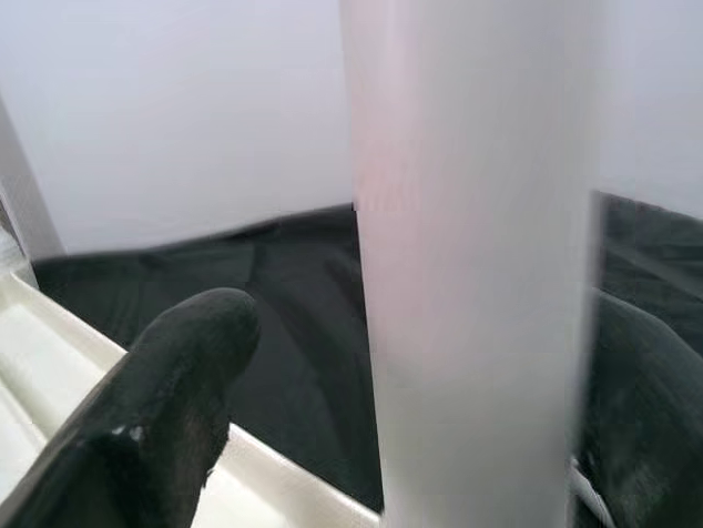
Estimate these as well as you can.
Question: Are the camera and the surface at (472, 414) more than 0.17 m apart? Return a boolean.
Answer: false

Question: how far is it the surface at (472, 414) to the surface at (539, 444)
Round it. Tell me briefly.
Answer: About 0.01 m apart.

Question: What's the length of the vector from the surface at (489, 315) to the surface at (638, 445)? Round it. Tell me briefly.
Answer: About 0.03 m apart.

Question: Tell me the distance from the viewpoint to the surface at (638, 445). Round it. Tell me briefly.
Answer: About 0.06 m.

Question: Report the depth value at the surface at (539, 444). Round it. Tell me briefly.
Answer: Estimated at 0.07 m.

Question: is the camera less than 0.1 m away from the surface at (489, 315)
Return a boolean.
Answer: true

